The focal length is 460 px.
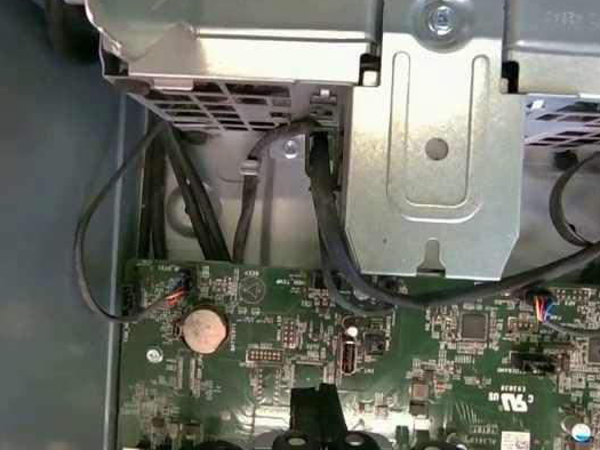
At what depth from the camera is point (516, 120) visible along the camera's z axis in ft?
0.413

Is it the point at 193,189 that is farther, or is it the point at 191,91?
the point at 193,189

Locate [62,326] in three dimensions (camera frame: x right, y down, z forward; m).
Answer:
(-0.087, 0.037, 0.163)

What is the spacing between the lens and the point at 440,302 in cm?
19.8

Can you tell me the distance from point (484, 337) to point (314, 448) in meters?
0.133

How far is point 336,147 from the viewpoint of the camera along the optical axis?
0.147 meters

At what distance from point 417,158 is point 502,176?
0.024 metres

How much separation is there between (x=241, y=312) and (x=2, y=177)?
115mm

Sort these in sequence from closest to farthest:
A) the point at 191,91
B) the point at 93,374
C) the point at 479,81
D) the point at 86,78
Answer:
the point at 479,81
the point at 191,91
the point at 86,78
the point at 93,374

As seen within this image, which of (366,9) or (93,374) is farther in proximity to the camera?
(93,374)

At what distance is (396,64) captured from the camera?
126 mm

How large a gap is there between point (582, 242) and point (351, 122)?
0.130 meters

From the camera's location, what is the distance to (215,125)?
7.87 inches

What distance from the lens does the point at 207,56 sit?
0.128m

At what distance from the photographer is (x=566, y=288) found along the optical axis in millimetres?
208

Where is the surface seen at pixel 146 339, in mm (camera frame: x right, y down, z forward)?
(-72, 54, 210)

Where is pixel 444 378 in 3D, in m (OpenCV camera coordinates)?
(0.066, 0.070, 0.210)

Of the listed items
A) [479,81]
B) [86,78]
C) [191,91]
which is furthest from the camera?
[86,78]

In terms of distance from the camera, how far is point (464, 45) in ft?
0.411

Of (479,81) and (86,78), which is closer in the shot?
(479,81)

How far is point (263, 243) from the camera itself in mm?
224

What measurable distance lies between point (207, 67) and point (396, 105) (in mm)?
54

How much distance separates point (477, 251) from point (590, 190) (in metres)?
0.135
